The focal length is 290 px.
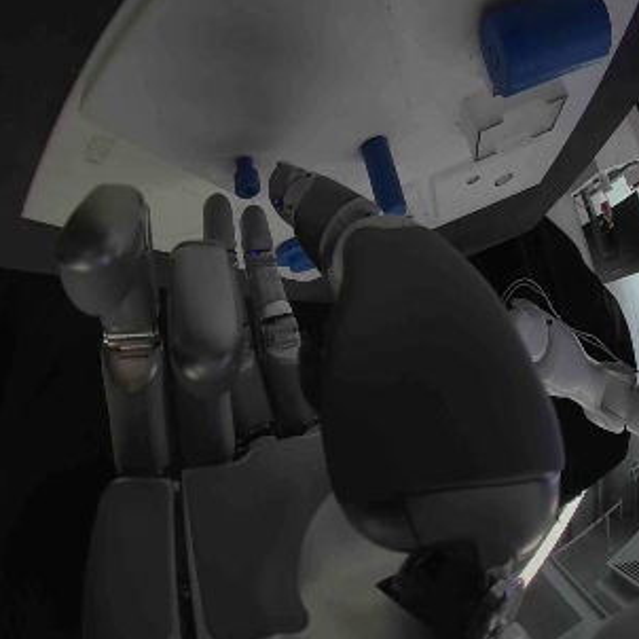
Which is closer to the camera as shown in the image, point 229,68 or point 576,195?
point 229,68

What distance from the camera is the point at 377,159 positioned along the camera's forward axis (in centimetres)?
14.1

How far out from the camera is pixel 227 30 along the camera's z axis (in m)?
0.070

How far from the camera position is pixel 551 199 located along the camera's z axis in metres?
0.417

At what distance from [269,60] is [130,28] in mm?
51

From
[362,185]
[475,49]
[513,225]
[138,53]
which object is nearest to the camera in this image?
[138,53]

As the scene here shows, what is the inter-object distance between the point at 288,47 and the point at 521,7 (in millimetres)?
106

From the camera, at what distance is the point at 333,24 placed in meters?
0.077

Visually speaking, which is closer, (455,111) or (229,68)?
(229,68)

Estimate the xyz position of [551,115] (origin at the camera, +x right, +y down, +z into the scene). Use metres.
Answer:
(0.158, -0.104, 0.132)

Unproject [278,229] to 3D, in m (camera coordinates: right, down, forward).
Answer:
(-0.037, -0.064, 0.247)

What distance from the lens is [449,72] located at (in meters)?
0.119

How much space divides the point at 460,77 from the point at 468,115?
0.027 meters

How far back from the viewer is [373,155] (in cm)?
14.1

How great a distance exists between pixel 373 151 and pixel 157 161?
4.64 inches

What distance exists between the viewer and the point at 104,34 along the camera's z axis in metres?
0.062

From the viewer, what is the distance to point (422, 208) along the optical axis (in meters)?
0.286

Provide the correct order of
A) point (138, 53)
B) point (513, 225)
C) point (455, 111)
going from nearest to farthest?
point (138, 53) → point (455, 111) → point (513, 225)

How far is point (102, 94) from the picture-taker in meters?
0.072

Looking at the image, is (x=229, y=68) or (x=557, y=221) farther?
(x=557, y=221)

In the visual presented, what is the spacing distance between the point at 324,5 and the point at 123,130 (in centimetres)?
8.9

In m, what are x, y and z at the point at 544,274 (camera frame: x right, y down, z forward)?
(1.161, -0.148, 1.190)

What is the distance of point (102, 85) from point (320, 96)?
8.9cm
